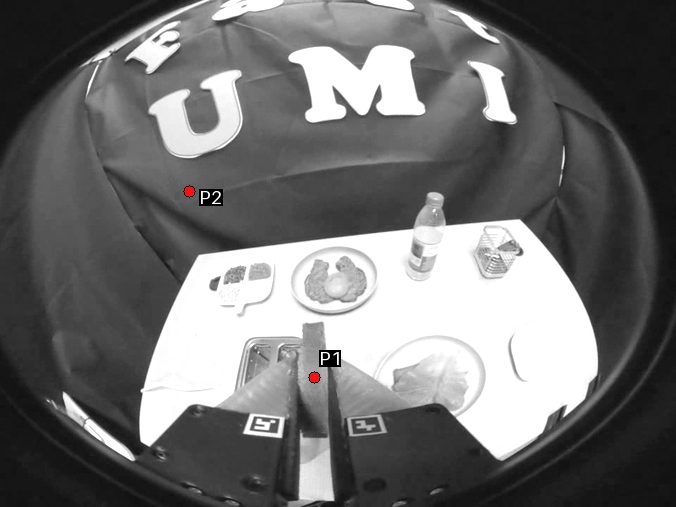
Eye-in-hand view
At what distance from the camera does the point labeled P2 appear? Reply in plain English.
59.4 cm or so.

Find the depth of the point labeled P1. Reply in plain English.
Its depth is about 10.3 cm.

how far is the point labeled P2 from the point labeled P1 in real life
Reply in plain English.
74.6 cm

